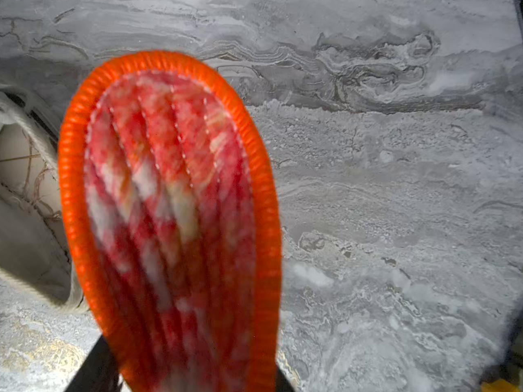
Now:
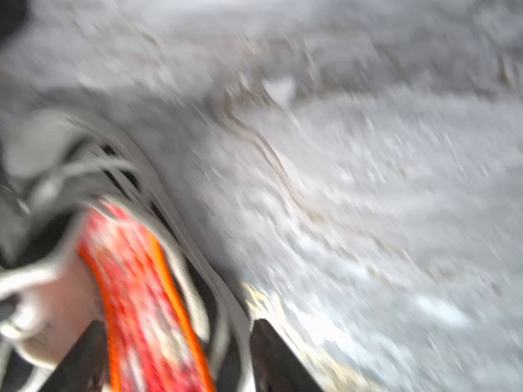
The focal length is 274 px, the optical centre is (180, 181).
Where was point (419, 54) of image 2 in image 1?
[283, 78]
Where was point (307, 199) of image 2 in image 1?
hidden
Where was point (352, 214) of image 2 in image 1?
hidden
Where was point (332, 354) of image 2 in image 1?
hidden
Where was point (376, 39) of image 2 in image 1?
[254, 65]
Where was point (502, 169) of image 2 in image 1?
[342, 161]
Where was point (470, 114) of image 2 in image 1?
[319, 121]
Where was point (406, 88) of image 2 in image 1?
[276, 101]
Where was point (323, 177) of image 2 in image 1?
hidden
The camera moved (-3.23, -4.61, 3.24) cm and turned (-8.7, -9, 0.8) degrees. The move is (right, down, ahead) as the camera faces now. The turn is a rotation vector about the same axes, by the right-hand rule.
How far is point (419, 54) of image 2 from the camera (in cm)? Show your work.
Match in image 1: (283, 78)
Lens distortion: small, but non-square pixels can throw off triangulation
Estimated depth: about 18.5 cm
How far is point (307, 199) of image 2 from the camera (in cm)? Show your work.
Match in image 1: hidden, so can't triangulate
Estimated depth: about 20.3 cm
